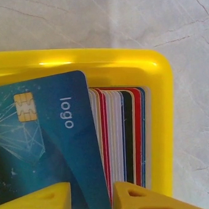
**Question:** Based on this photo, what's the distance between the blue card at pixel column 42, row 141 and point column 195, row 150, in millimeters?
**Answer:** 108 mm

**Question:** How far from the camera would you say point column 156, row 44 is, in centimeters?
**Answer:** 13.9 cm

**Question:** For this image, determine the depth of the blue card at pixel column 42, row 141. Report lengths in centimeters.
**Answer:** 9.0 cm

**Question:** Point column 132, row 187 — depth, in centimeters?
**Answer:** 8.5 cm

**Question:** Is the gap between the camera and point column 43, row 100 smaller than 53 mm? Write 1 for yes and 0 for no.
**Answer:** 0

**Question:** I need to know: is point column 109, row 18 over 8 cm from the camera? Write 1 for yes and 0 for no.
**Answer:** 1

